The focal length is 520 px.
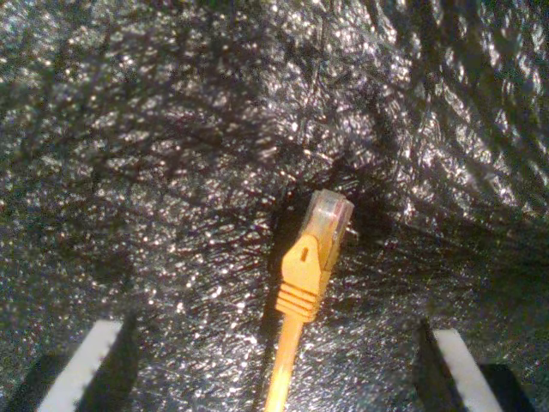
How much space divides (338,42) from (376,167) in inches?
1.51

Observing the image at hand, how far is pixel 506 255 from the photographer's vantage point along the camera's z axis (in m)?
0.175

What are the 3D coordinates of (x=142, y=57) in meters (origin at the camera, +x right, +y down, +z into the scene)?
(-0.036, -0.039, 0.138)

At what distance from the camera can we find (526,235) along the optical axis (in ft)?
0.571

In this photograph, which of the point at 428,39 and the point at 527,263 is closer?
the point at 428,39

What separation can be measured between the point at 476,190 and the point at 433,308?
0.138 feet

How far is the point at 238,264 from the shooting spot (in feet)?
0.526

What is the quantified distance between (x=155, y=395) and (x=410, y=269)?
0.300 feet

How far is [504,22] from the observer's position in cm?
15.2

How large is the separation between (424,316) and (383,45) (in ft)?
0.293

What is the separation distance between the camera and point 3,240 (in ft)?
0.482

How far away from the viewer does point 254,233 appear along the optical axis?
0.158 meters

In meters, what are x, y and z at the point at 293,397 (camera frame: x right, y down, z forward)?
(0.004, 0.065, 0.177)

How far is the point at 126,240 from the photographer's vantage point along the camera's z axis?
0.501 feet

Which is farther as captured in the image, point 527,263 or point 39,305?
point 527,263

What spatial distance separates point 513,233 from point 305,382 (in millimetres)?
85

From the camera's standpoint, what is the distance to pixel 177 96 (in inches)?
5.61

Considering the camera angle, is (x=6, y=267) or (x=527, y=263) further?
(x=527, y=263)

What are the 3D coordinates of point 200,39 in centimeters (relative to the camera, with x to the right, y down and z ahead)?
(-2.1, -4.3, 13.9)

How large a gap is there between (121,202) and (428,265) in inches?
3.87

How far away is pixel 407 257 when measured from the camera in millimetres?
169
